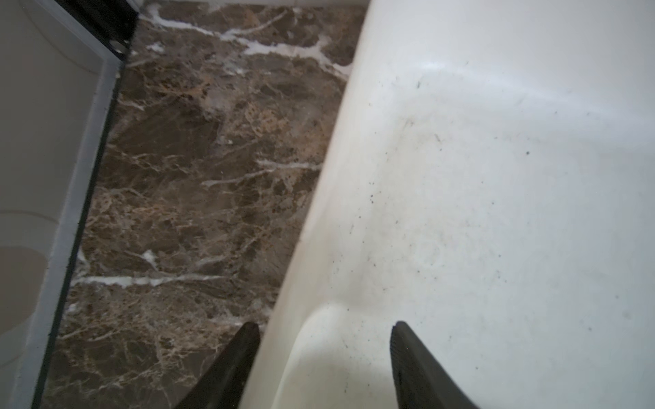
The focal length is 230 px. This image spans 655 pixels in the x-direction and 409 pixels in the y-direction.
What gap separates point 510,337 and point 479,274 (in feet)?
0.115

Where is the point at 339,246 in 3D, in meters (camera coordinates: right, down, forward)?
(0.008, 0.024, 0.137)

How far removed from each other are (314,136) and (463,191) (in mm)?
101

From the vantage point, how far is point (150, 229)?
0.148 m

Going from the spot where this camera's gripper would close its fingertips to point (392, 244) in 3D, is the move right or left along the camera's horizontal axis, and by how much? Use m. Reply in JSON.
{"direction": "right", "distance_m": 0.042}

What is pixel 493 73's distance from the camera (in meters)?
0.146

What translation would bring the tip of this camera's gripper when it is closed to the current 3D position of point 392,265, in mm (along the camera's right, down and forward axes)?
(40, -17, 43)

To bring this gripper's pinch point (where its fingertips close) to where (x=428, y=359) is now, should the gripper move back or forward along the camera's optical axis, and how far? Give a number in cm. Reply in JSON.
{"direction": "back", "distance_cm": 2.2}

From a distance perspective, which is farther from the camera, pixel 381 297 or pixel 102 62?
pixel 102 62

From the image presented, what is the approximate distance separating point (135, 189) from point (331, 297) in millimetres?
144

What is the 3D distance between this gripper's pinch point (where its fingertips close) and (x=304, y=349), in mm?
44

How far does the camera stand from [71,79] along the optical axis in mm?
193

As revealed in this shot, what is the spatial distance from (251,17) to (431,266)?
8.24 inches

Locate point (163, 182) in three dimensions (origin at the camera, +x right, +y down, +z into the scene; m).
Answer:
(-0.108, -0.013, 0.153)

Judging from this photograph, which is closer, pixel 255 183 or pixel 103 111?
pixel 255 183

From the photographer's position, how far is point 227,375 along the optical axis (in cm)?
6.6

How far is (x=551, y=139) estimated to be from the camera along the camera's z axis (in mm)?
148

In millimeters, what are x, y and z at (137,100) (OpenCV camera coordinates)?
(-135, -70, 165)

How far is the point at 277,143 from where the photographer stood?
0.512 feet

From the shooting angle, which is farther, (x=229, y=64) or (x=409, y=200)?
(x=229, y=64)

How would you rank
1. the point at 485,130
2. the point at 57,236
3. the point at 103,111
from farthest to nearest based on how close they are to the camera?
the point at 103,111 → the point at 57,236 → the point at 485,130

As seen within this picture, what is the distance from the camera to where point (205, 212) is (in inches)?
5.86

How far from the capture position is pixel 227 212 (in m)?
0.149

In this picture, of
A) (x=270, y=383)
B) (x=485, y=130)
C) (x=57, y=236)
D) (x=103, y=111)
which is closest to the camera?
(x=270, y=383)

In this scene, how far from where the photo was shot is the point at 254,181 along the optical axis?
15.2 centimetres

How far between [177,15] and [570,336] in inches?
12.96

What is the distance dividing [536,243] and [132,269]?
24.8cm
